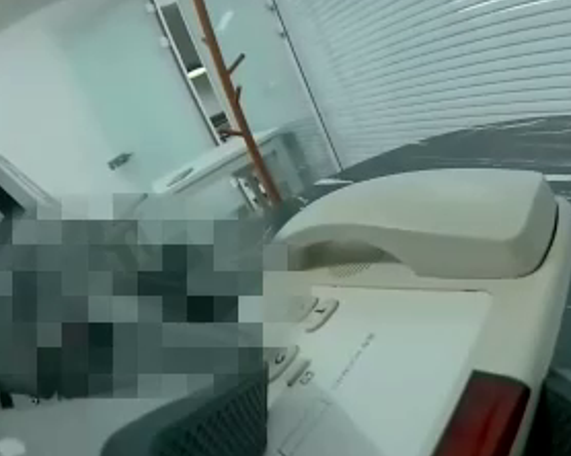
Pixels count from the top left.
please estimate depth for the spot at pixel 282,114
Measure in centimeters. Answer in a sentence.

From where the picture was taken, the spot at pixel 282,114 is about 134.1 centimeters away.

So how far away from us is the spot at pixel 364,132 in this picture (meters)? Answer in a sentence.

In this image, the depth of the spot at pixel 364,132 is roughly 0.937 meters.

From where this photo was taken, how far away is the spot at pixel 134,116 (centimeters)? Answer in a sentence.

Relative to the camera, the spot at pixel 134,116 sits at a depth of 273.2 centimeters.

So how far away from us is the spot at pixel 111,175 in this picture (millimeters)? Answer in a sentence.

The distance from the camera to the spot at pixel 111,175 is 2761 millimeters.

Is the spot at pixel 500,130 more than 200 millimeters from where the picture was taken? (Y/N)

Y

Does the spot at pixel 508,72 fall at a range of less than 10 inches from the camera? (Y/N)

N

